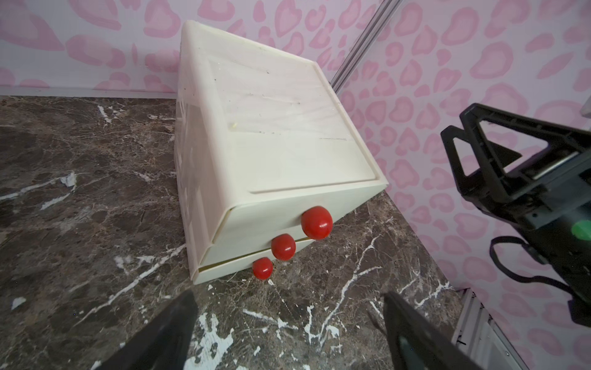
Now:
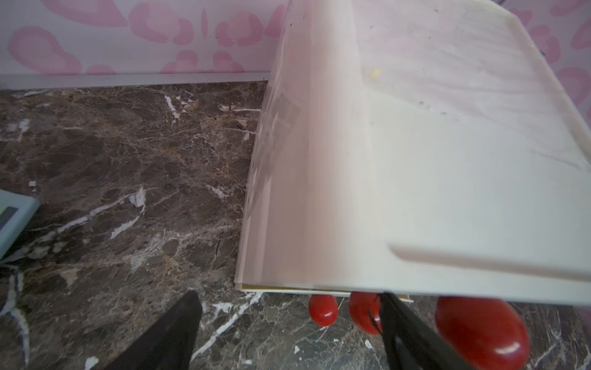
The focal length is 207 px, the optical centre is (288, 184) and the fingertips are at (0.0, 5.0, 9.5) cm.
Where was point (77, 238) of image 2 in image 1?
[7, 209]
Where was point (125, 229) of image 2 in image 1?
[55, 203]
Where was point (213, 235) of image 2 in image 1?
[139, 208]
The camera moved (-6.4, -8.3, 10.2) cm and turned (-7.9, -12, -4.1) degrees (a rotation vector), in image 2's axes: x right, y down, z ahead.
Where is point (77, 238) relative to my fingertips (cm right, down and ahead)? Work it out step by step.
Match in image 1: (7, 209)
Lens distortion: small
Corrected for the turn = (7, 209) rotated by (7.9, 12, 4.1) degrees = (104, 163)
Parallax in y = 163 - 238 = -75 px
Pixels from centre = 163 - 184 = -21 px
Depth = (focal length · move down - pixels from centre · move ahead) / parallax = (207 · (-8.3) - (-21) · 10.2) / (-75) = (-1718.1 - (-214.2)) / (-75) = -1503.9 / (-75) = 20.1 cm
Right of the camera ≈ -20.6 cm
Down from the camera ≈ 4.9 cm
From the fingertips = (right, down, depth) - fingertips = (-20.6, 4.9, 20.1) - (0.0, 5.0, 9.5) = (-20.6, -0.1, 10.6) cm
Between the fingers? no
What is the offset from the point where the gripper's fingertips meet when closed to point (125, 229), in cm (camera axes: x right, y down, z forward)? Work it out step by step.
Match in image 1: (55, 203)
Lens distortion: small
Corrected for the turn = (55, 203) rotated by (7.9, 12, 4.1) degrees = (135, 161)
Parallax in y = 161 - 229 = -68 px
Pixels from centre = 161 - 184 = -23 px
Depth = (focal length · move down - pixels from centre · move ahead) / parallax = (207 · (-8.3) - (-23) · 10.2) / (-68) = (-1718.1 - (-234.6)) / (-68) = -1483.5 / (-68) = 21.8 cm
Right of the camera ≈ -17.2 cm
Down from the camera ≈ 4.5 cm
From the fingertips = (right, down, depth) - fingertips = (-17.2, 4.5, 21.8) - (0.0, 5.0, 9.5) = (-17.2, -0.5, 12.3) cm
Between the fingers? no
